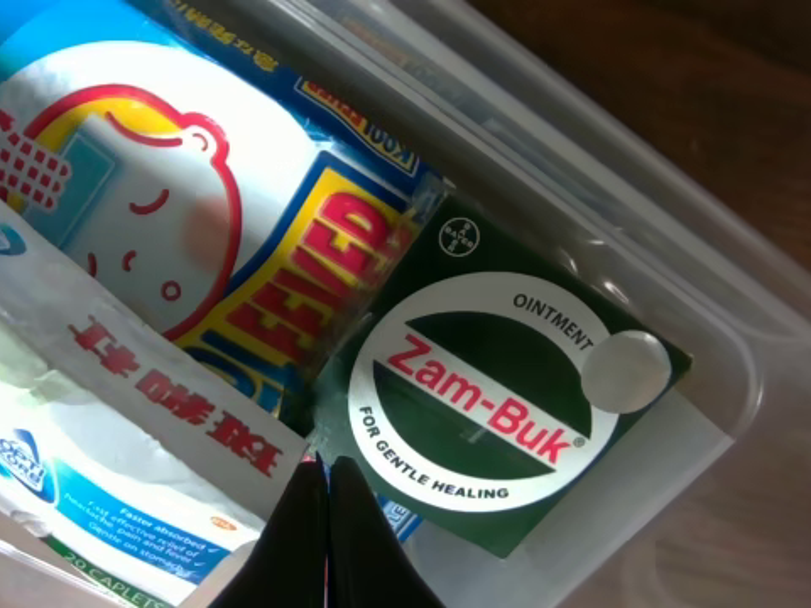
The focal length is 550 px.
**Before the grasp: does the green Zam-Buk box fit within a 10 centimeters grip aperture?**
Yes

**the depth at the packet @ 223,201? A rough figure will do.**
13 centimeters

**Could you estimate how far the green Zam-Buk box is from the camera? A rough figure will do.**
11 centimeters

